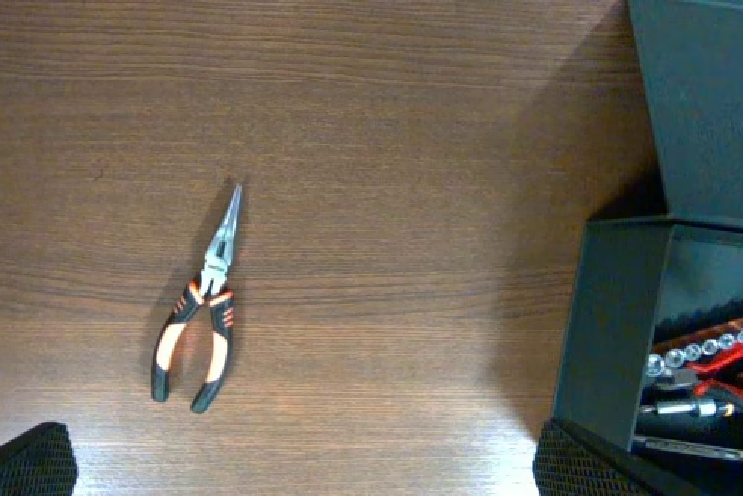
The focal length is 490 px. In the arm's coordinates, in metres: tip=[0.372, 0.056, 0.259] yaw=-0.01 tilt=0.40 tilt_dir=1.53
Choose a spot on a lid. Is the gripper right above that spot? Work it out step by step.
Lid: pixel (715, 44)
Spot straight below the gripper: (300, 296)
Error right in the image ~ 0.286 m
Error up in the image ~ 0.182 m
Image right, in the arm's axes = (cos(yaw), sin(yaw)) = (cos(-0.01), sin(-0.01)) = (1.000, -0.010)
Image up, in the arm's axes = (-sin(yaw), cos(yaw)) = (0.010, 1.000)
Move = error right * image right + error up * image up = 0.286 * (1.000, -0.010) + 0.182 * (0.010, 1.000) = (0.288, 0.179) m
Goal = tip + move = (0.372, 0.056) + (0.288, 0.179) = (0.660, 0.235) m
Distance to move = sqrt(0.288**2 + 0.179**2) = 0.339 m
Lined up (within 0.02 m)? 0.339 >= 0.02, so no
